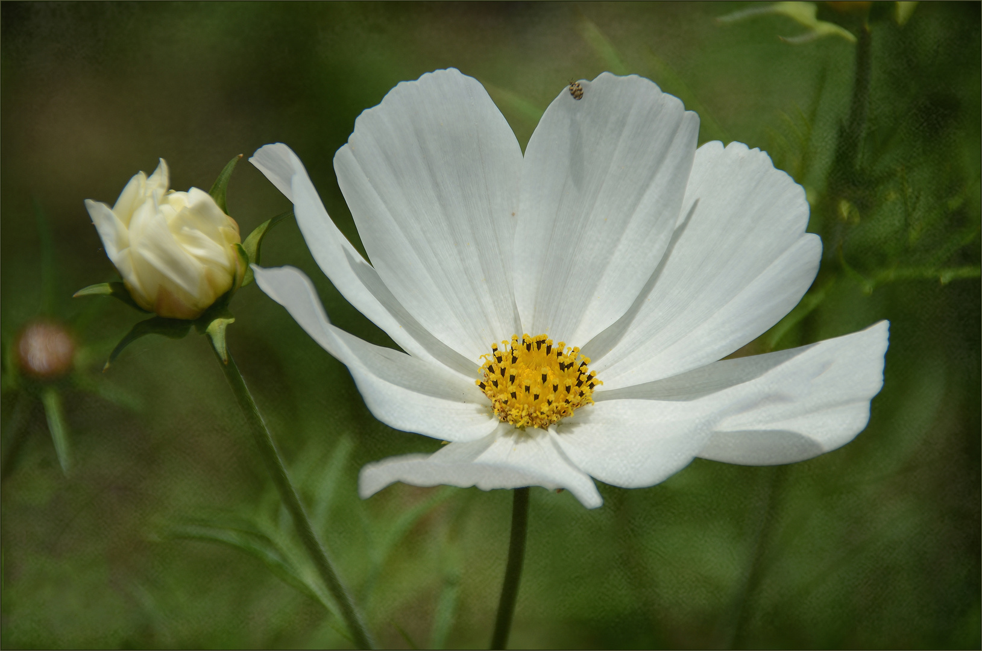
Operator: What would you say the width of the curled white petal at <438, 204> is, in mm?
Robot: About 19 mm
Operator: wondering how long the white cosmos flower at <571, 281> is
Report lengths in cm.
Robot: About 7.7 cm
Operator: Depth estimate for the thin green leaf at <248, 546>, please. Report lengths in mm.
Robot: About 166 mm
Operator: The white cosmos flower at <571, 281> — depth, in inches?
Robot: About 6.4 in
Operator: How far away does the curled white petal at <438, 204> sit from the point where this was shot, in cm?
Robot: About 15.7 cm
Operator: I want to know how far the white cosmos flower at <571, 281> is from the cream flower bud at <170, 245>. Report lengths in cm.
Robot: About 5.1 cm
